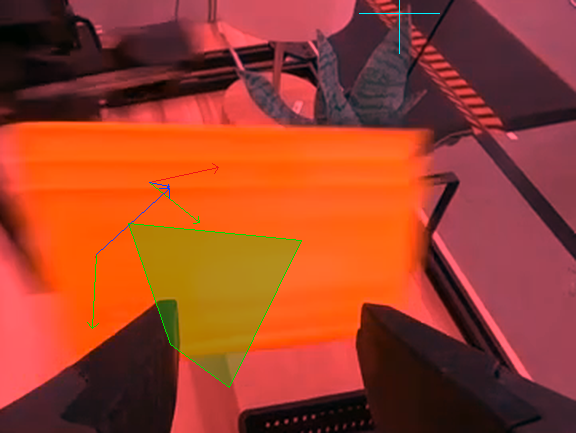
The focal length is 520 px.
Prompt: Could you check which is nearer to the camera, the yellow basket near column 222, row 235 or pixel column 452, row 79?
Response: the yellow basket near column 222, row 235

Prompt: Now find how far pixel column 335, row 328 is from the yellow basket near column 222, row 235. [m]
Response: 0.06 m

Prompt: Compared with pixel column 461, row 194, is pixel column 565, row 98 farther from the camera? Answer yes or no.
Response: yes

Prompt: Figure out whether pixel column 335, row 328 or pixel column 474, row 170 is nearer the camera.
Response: pixel column 335, row 328

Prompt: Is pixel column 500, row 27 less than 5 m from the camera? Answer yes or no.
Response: yes

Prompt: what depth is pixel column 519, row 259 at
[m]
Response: 1.79 m

